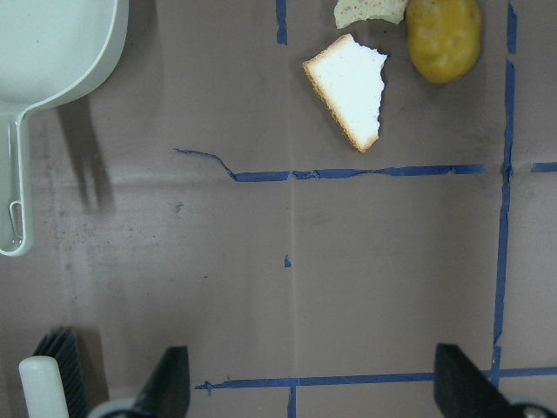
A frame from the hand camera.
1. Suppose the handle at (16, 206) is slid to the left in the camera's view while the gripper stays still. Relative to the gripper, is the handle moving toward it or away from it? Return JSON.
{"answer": "away from it"}
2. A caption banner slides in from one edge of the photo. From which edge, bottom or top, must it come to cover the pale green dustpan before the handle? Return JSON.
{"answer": "top"}
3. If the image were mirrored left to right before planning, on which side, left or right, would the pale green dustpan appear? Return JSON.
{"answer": "right"}
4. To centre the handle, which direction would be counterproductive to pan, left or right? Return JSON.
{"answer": "right"}
